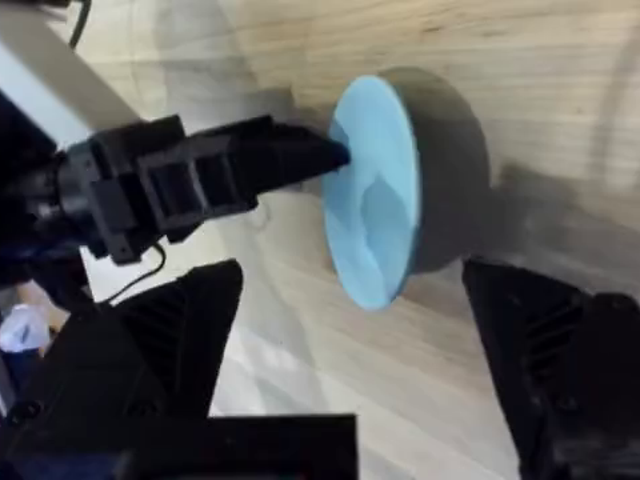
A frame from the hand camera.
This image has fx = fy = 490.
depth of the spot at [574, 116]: 7.3 inches.
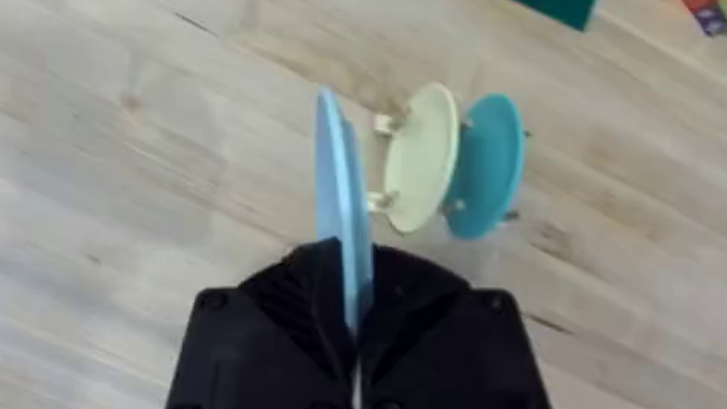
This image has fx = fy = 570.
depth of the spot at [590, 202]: 20.7 inches.
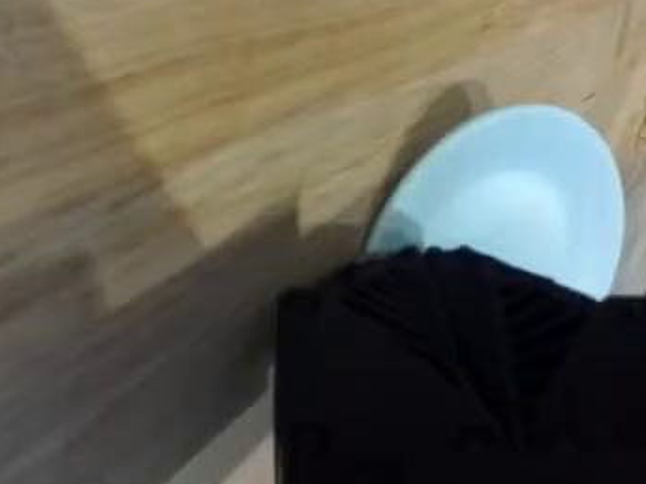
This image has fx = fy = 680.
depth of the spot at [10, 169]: 3.7 inches.
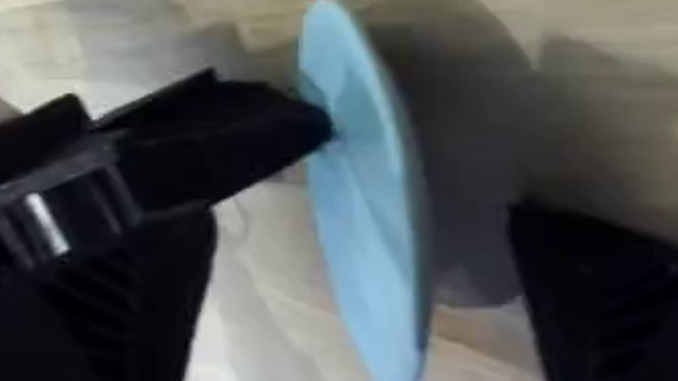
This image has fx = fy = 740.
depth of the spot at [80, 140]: 9.8 inches.
